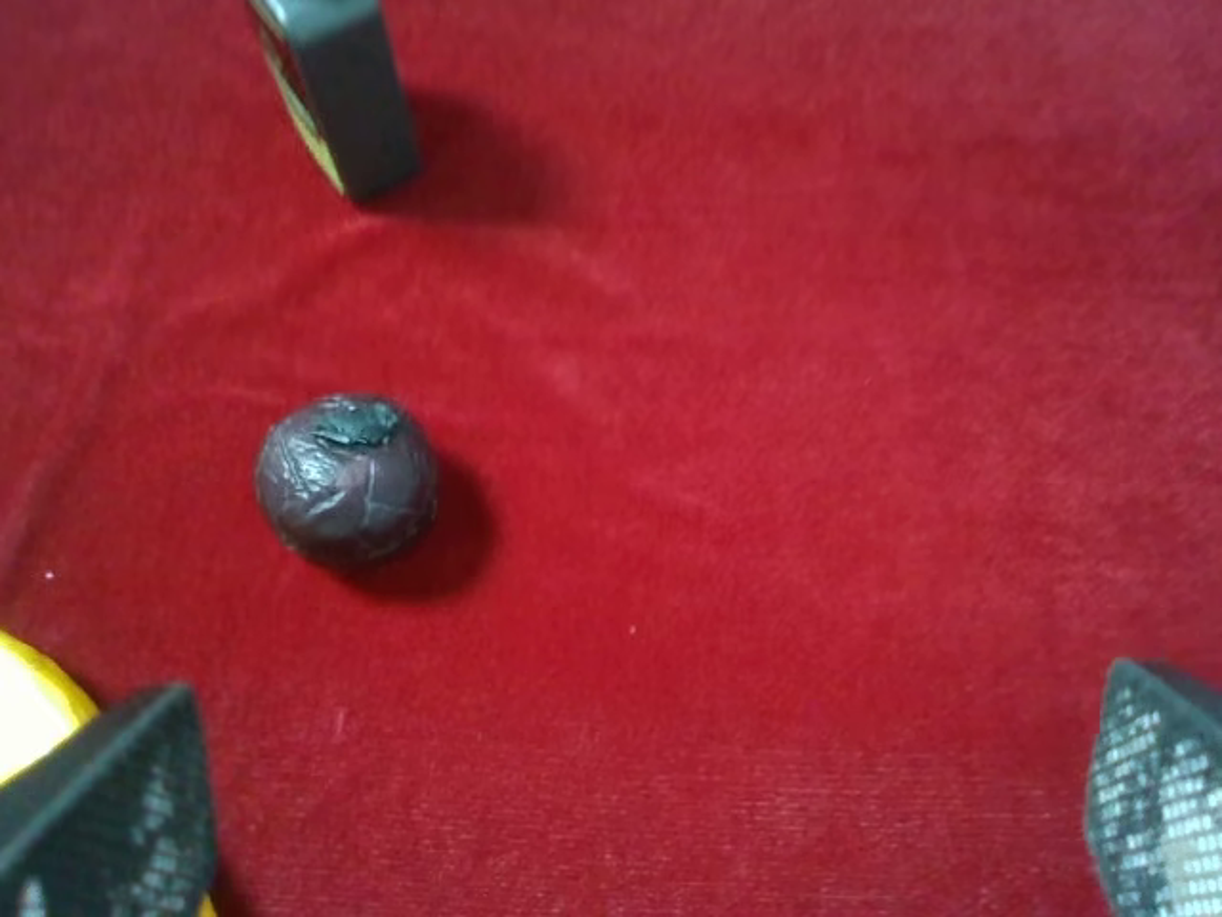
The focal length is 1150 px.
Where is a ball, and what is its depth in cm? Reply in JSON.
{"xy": [344, 482], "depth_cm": 36.2}
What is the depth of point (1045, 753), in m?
0.379
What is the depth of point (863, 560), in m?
0.405
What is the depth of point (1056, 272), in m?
0.451
